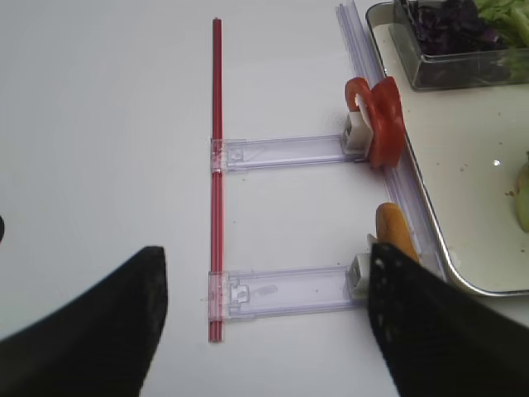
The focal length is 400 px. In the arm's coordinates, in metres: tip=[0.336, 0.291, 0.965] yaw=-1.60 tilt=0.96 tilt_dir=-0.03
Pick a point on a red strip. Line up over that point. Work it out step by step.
Red strip: pixel (216, 165)
Where the gripper would land: (264, 372)
Error right in the picture ≈ -0.043 m
Error up in the picture ≈ 0.162 m
Picture right, in the arm's axes = (cos(yaw), sin(yaw)) = (cos(-1.60), sin(-1.60)) = (-0.029, -1.000)
Picture up, in the arm's axes = (-sin(yaw), cos(yaw)) = (1.000, -0.029)
Move = error right * picture right + error up * picture up = -0.043 * (-0.029, -1.000) + 0.162 * (1.000, -0.029) = (0.163, 0.038) m
Target = tip + move = (0.336, 0.291) + (0.163, 0.038) = (0.499, 0.329) m
Distance to move = sqrt(0.163^2 + 0.038^2) = 0.167 m
Lined up to begin with (within 0.02 m)? 0.167 >= 0.02, so no
